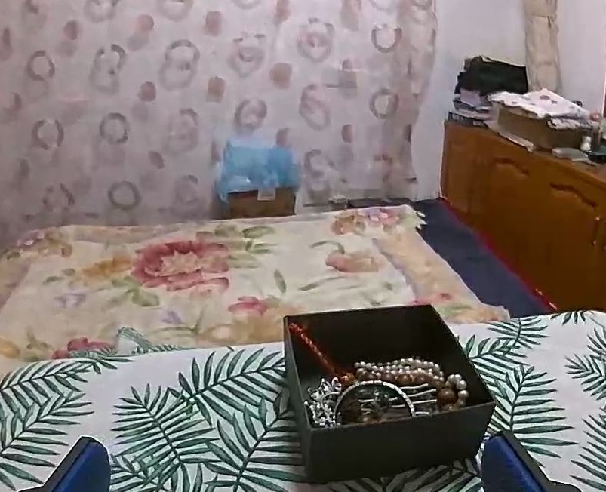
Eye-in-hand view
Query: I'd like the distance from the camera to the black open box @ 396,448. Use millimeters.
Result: about 275mm
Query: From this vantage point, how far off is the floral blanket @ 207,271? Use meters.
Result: about 1.197m
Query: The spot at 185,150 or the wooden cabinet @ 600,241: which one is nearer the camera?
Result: the wooden cabinet @ 600,241
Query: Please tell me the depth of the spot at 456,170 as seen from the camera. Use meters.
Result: about 2.264m
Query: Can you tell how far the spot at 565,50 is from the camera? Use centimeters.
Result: about 186.7cm
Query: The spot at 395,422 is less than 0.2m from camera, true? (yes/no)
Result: no
